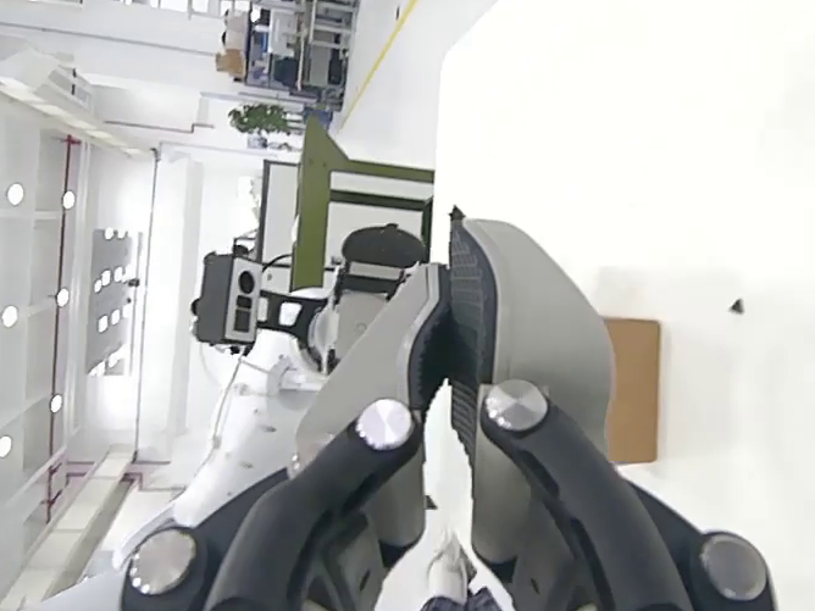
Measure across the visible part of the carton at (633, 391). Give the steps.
Actual size ~ 8.3 cm
Edges: (633, 318), (633, 464)
Apparent size = 464 - 318 = 146 px
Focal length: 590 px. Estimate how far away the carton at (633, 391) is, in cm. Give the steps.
Distance from the camera = focal length * actual size / apparent size = 590 * 8.3 / 146 = 33.5 cm
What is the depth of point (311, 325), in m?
0.482
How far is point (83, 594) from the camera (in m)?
0.547
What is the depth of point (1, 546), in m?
5.174
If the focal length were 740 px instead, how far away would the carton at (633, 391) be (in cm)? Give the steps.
Distance from the camera = focal length * actual size / apparent size = 740 * 8.3 / 146 = 42.1 cm
